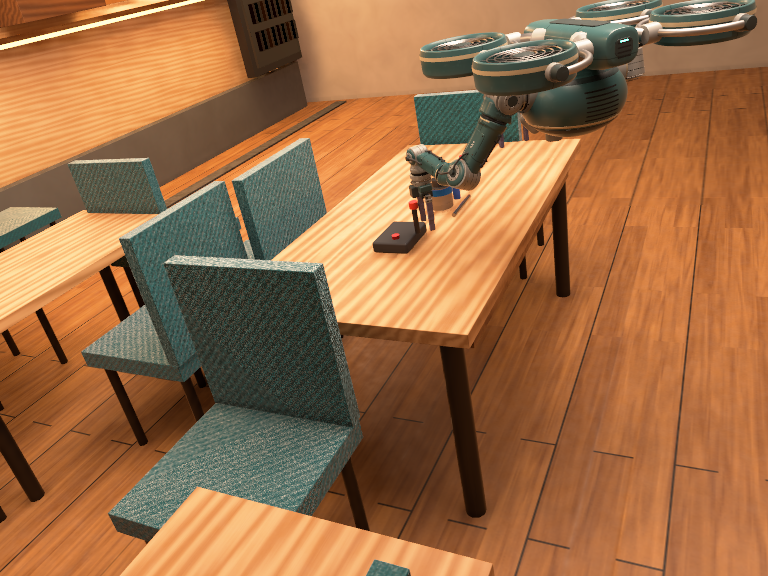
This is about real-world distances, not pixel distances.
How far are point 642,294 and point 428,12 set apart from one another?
5.28 m

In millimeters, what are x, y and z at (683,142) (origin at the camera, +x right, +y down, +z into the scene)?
(2218, -1077, 4787)

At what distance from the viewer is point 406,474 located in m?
2.32

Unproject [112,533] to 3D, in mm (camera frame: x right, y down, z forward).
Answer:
(-974, 881, 2319)

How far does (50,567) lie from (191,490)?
36.39 inches

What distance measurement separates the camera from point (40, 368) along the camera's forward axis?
3474 mm

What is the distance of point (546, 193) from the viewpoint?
240.1cm

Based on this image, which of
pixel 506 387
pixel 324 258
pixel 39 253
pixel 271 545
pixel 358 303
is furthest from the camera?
pixel 39 253

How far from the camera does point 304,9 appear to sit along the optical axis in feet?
25.87

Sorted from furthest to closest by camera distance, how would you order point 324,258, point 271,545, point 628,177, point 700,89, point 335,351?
point 700,89
point 628,177
point 324,258
point 335,351
point 271,545

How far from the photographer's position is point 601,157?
189.33 inches

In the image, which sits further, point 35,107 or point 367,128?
point 367,128

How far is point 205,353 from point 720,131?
14.586 ft

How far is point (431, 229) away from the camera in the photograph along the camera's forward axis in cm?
208.2

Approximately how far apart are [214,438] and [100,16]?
16.467 feet

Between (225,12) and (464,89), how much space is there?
2789mm

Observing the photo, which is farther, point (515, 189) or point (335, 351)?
point (515, 189)

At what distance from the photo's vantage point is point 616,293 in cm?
313.4

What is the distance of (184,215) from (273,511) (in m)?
1.29

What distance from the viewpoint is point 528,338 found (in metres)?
2.93

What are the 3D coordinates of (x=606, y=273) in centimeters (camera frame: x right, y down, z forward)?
(114.2, -7.4, 331.7)

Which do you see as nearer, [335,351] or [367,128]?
[335,351]

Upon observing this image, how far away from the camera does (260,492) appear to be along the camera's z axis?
1665 millimetres
